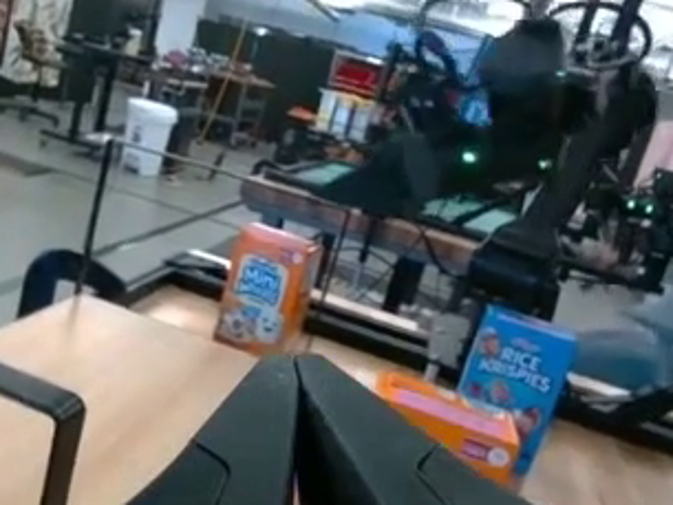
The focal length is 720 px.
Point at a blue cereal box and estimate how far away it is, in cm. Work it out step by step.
Location: (524, 347)
Endpoints: (461, 375), (555, 406)
Span in the image = √((555 − 461)² + (406 − 375)²) = 99 px
Physical span ≈ 7.9 cm
Depth = focal length × physical span ÷ span in the image = 720 × 7.9 ÷ 99 = 57.5 cm
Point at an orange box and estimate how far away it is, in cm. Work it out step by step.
Location: (475, 431)
Endpoints: (390, 373), (516, 458)
Span in the image = √((516 − 390)² + (458 − 373)²) = 152 px
Physical span ≈ 7.4 cm
Depth = focal length × physical span ÷ span in the image = 720 × 7.4 ÷ 152 = 35.1 cm
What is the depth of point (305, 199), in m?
1.959
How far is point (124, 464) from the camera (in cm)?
38.6
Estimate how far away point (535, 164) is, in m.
0.592
